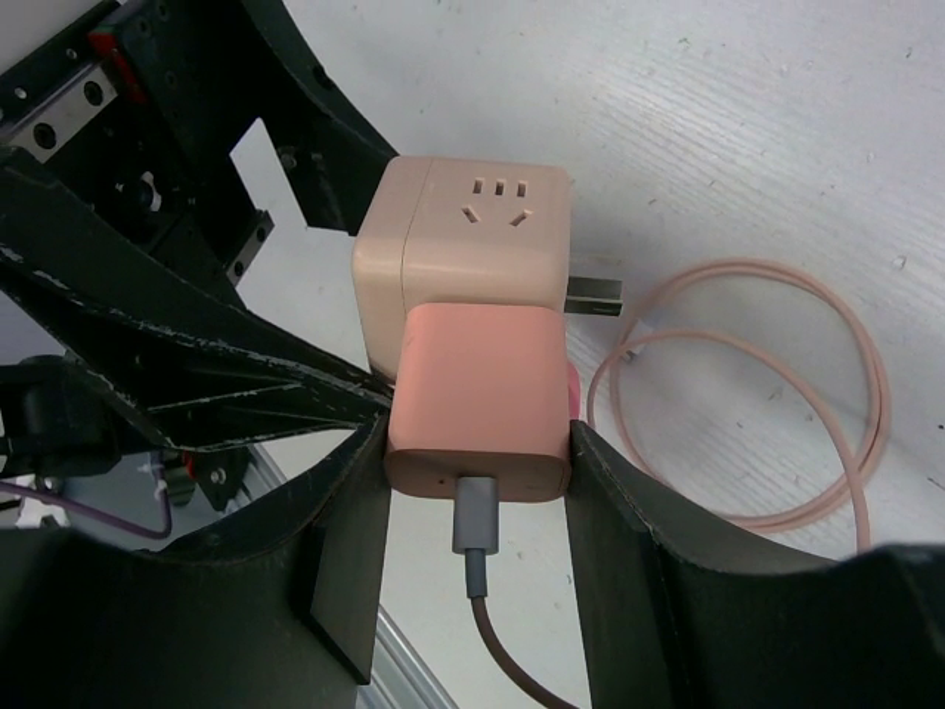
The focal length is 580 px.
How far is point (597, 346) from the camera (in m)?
0.288
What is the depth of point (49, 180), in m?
0.125
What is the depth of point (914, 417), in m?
0.211
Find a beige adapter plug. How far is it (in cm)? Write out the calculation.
Location: (454, 229)
Opposite edges: (353, 268), (567, 268)
Size in pixels = 567 - 353 = 214 px
Actual size ≈ 5.5 cm
Depth = focal length × actual size / size in pixels = 580 × 5.5 / 214 = 14.9 cm
